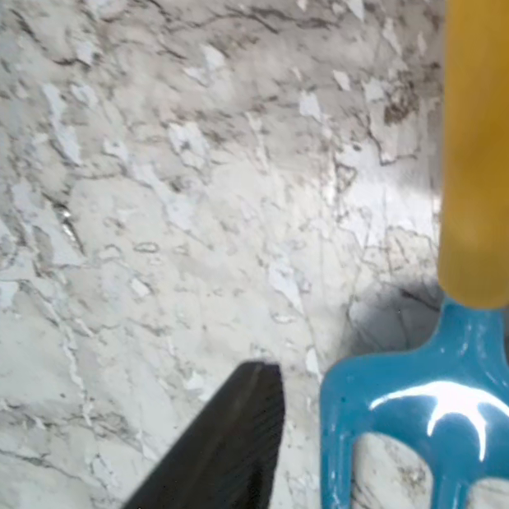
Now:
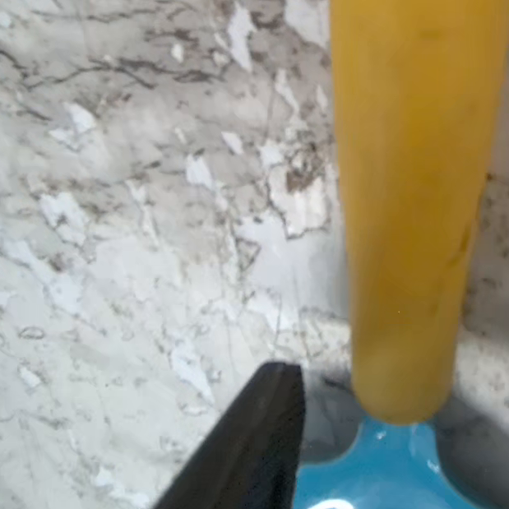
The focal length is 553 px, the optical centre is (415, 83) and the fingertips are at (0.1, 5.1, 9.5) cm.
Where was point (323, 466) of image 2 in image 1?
[404, 355]
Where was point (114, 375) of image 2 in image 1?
[216, 286]
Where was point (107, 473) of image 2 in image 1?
[198, 377]
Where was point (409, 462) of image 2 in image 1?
[473, 365]
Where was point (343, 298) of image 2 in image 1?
[426, 218]
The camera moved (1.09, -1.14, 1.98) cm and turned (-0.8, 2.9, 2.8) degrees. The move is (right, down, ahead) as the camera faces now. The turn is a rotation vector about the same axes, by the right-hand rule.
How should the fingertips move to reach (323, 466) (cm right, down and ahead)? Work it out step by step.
Match in image 1: (404, 355)
Lens distortion: small
Corrected for the turn = (404, 355) rotated by (0.8, -2.9, -2.8) degrees = (389, 347)
Parallax in y = 347 - 466 = -119 px
Pixels from centre = 347 - 83 = 264 px
Depth = (focal length * move down - pixels from centre * move ahead) / parallax = (553 * (-1.14) - 264 * 1.98) / (-119) = (-630.42 - 522.72) / (-119) = -1153.14 / (-119) = 9.7 cm
Right of the camera: about -1.6 cm
Down from the camera: about 6.3 cm
From the fingertips = (right, down, depth) - fingertips = (-1.6, 6.3, 9.7) - (0.1, 5.1, 9.5) = (-1.7, 1.2, 0.2) cm
Between the fingers? maybe
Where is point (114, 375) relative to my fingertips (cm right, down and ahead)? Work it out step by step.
Match in image 1: (216, 286)
Lens distortion: small
Corrected for the turn = (216, 286) rotated by (0.8, -2.9, -2.8) degrees = (195, 291)
Parallax in y = 291 - 375 = -84 px
Pixels from centre = 291 - 83 = 208 px
Depth = (focal length * move down - pixels from centre * move ahead) / parallax = (553 * (-1.14) - 208 * 1.98) / (-84) = (-630.42 - 411.84) / (-84) = -1042.26 / (-84) = 12.4 cm
Right of the camera: about -6.8 cm
Down from the camera: about 6.1 cm
From the fingertips = (right, down, depth) - fingertips = (-6.8, 6.1, 12.4) - (0.1, 5.1, 9.5) = (-6.9, 1.0, 2.9) cm
Between the fingers? no
